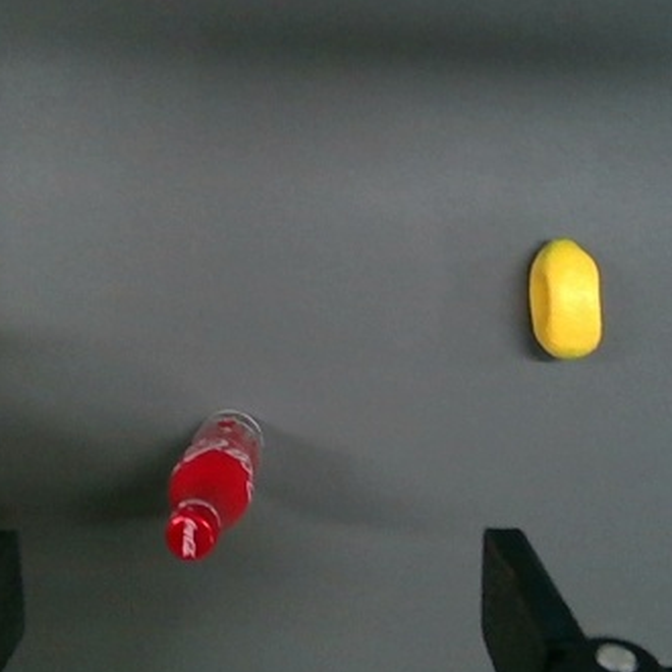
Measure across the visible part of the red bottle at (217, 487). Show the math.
Physical span ≈ 5.1 cm
Endpoints: (171, 478), (251, 494)
Span in the image = √((251 - 171)² + (494 - 478)²) = 82 px
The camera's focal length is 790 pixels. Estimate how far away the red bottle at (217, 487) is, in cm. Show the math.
Depth = focal length · physical span / span in the image = 790 · 5.1 / 82 = 49.1 cm
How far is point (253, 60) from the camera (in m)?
0.60
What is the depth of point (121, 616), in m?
0.63
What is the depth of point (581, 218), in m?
0.60
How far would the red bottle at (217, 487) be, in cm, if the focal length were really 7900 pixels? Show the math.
Depth = focal length · physical span / span in the image = 7900 · 5.1 / 82 = 491.3 cm
